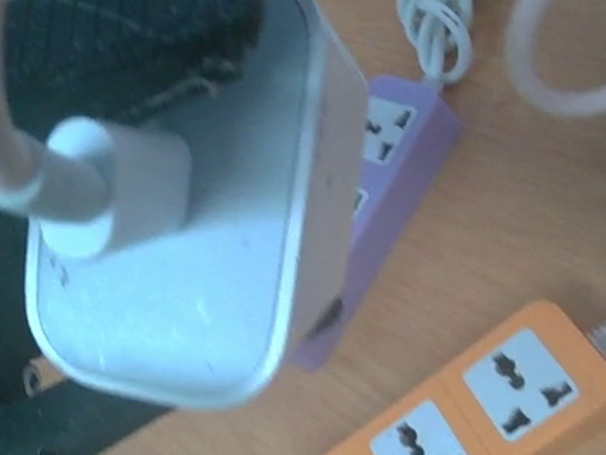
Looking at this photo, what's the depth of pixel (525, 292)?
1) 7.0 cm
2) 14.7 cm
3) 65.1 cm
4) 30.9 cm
4

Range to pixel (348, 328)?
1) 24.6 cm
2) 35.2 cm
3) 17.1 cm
2

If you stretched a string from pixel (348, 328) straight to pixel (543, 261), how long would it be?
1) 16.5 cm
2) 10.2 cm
2

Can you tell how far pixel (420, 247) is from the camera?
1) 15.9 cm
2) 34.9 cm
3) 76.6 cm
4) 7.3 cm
2

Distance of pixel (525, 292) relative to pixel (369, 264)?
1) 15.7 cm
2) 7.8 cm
2

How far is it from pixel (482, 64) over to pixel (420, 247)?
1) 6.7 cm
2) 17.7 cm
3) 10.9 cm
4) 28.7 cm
3

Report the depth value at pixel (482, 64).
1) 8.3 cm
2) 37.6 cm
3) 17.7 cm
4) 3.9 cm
2

